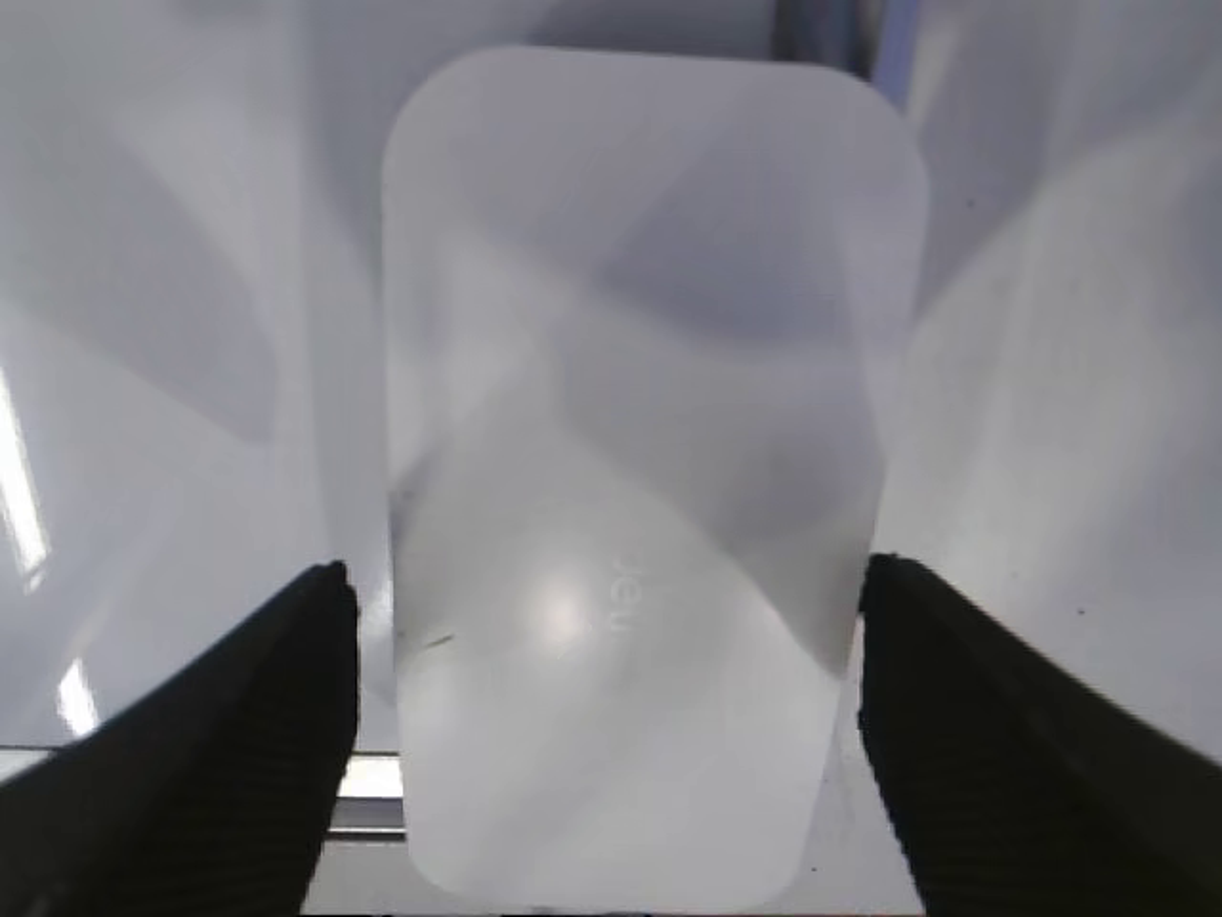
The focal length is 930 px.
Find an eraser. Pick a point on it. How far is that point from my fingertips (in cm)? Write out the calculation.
Where the fingertips would meet: pixel (606, 620), depth ≈ 12.1 cm
Eraser: pixel (650, 346), depth ≈ 11.2 cm
Forward = object depth − fingertip depth = 11.2 − 12.1 = -0.9 cm
Right of the fingertips ≈ 0.5 cm
Down from the fingertips ≈ -3.5 cm
Straight-line distance = √(forward² + right² + down²) = √((-0.9)² + 0.5² + (-3.5)²) = 3.6 cm
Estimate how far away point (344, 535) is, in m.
0.165
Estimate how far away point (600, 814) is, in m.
0.142
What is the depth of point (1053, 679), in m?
0.089
